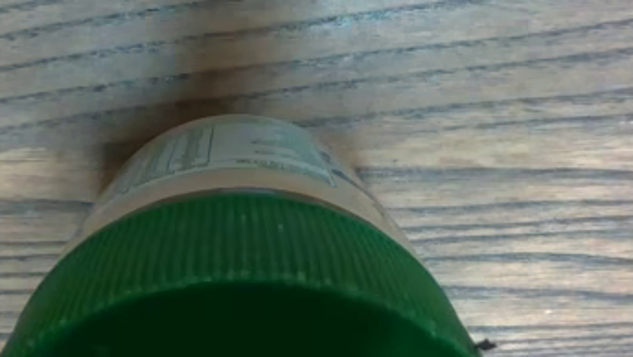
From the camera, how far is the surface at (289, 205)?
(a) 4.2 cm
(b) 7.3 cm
b
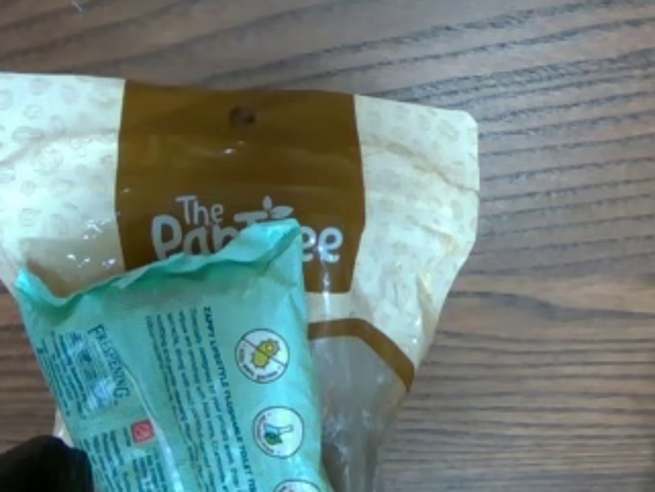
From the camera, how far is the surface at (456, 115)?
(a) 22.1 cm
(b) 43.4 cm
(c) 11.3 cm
a
